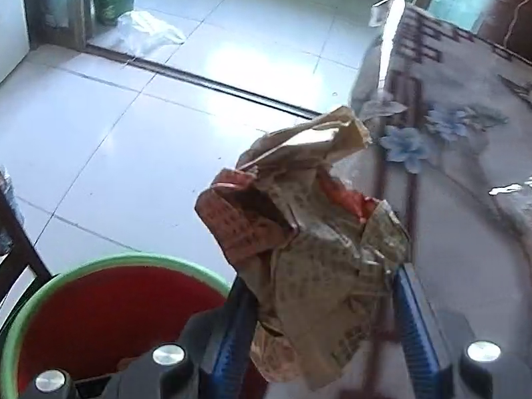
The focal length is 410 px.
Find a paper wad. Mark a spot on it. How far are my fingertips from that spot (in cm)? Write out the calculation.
Where the fingertips would meet: at (327, 278), depth ~ 13.1 cm
Paper wad: at (317, 248), depth ~ 10.4 cm
Ahead = object depth - fingertip depth = 10.4 - 13.1 = -2.7 cm
Right of the fingertips ~ -0.2 cm
Down from the fingertips ~ -1.5 cm
Total distance = sqrt(ahead**2 + right**2 + down**2) = sqrt((-2.7)**2 + (-0.2)**2 + (-1.5)**2) = 3.1 cm
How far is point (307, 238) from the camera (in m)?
0.10
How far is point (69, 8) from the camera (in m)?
1.34
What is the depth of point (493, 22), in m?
1.18
